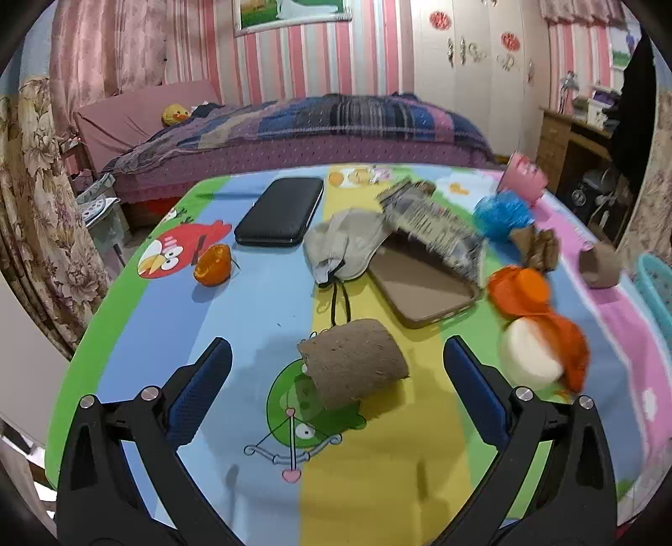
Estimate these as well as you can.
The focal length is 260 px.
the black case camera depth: 29.5 cm.
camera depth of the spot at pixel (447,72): 171.8 cm.
